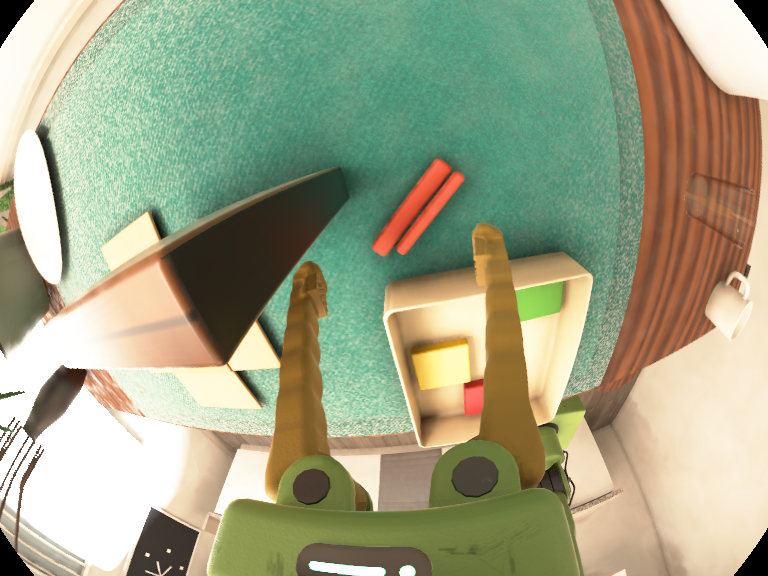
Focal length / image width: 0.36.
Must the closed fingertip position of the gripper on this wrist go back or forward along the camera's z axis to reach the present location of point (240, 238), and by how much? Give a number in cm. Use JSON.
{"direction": "back", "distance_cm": 10.7}

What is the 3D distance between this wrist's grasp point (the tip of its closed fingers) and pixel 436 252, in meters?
0.070

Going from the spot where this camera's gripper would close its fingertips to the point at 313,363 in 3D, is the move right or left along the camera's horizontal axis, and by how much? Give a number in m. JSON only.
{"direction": "left", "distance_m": 0.034}

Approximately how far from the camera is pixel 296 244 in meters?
0.101

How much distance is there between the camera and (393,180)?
20.2cm

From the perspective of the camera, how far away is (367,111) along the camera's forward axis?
17.6 cm

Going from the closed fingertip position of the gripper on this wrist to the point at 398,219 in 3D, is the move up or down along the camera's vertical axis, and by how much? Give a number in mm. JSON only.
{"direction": "up", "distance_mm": 34}

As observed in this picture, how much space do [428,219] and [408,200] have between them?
0.023 metres

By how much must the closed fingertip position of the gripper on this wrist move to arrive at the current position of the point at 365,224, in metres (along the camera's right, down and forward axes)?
(-0.023, -0.034, 0.049)

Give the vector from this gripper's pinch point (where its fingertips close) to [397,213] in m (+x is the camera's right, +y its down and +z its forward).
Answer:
(0.002, -0.038, 0.032)

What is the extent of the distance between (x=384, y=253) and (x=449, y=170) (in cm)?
8.3

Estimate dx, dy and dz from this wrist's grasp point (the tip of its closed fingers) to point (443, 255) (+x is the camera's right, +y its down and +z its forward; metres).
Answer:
(0.043, -0.009, 0.059)

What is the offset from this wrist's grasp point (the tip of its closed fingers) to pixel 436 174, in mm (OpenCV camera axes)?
(31, -65, 14)

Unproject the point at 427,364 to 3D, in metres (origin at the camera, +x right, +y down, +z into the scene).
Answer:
(0.045, 0.079, 0.273)

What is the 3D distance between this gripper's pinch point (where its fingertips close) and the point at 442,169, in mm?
77

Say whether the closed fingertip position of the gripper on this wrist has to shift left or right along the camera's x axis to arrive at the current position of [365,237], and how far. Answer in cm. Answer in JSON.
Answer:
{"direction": "left", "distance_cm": 2.4}

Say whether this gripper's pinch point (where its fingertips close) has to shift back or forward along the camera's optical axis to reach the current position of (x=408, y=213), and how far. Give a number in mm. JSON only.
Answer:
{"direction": "forward", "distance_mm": 30}

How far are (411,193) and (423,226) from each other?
0.028 metres

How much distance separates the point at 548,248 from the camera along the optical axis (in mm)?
222

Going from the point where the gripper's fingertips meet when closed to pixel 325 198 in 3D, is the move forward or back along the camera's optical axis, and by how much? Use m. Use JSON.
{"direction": "back", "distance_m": 0.026}
